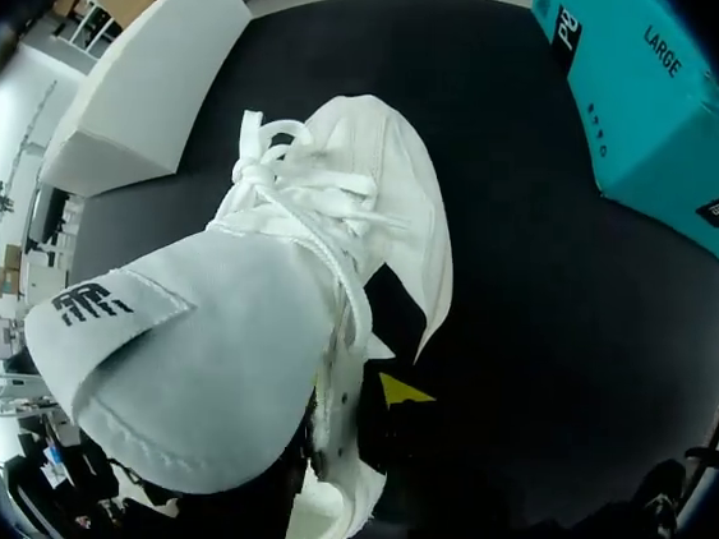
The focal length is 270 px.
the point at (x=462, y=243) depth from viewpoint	7 inches
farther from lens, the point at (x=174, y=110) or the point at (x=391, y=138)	the point at (x=174, y=110)
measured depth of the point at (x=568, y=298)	6 inches
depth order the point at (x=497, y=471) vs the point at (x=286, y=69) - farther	the point at (x=286, y=69)
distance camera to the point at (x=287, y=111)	8 inches
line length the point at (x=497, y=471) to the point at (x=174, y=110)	18 inches
